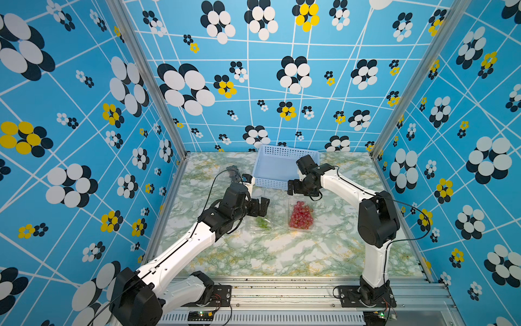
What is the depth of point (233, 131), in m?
1.147
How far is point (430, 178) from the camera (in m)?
0.849
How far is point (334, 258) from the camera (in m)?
0.844
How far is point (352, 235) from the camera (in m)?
0.902
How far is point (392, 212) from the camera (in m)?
0.535
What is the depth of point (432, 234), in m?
0.833
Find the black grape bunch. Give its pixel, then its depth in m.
(233, 172), 1.094 m
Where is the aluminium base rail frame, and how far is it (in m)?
(317, 295), 0.769 m
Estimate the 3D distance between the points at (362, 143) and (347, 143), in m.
0.092
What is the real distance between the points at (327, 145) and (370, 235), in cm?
78.2
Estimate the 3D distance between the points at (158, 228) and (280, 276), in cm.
63.2
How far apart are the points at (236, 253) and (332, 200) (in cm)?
53.6
